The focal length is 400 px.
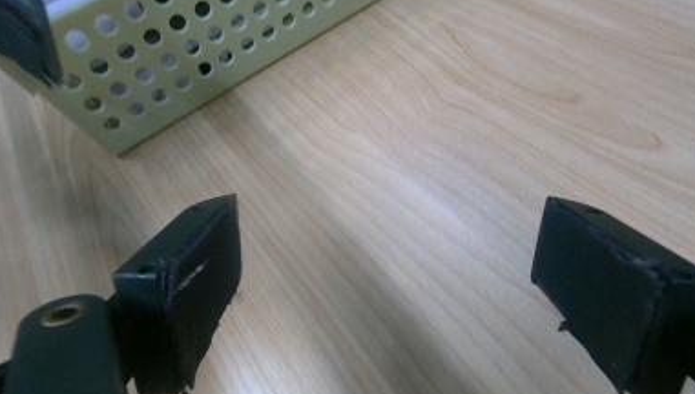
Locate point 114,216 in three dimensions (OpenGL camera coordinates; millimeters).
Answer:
(-126, -10, -212)

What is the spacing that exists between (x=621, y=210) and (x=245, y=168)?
0.178 meters

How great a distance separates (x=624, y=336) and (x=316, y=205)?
14.1cm

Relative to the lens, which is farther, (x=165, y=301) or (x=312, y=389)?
(x=312, y=389)

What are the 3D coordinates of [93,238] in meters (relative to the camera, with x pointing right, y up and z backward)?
(-0.133, -0.022, -0.205)

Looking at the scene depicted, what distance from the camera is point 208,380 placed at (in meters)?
0.157

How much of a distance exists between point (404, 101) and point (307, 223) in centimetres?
8.9

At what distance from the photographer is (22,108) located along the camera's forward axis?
0.904 ft

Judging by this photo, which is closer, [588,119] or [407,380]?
[407,380]

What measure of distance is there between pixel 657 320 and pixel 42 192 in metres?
0.284

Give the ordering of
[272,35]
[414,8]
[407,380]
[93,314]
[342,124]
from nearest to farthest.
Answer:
[93,314]
[407,380]
[342,124]
[272,35]
[414,8]

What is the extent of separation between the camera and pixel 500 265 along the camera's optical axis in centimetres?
16.2

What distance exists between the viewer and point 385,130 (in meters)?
0.212

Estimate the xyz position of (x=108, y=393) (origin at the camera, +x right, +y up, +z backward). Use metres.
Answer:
(-0.029, -0.024, -0.047)

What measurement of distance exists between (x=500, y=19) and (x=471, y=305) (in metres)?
0.183

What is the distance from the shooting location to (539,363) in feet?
0.458

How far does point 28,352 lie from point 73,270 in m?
0.173

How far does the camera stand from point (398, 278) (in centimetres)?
16.6

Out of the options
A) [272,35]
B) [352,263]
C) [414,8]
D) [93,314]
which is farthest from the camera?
[414,8]

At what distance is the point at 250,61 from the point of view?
0.246 meters

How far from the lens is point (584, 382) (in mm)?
134

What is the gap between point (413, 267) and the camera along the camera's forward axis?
0.551ft

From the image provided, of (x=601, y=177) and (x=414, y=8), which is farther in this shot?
(x=414, y=8)
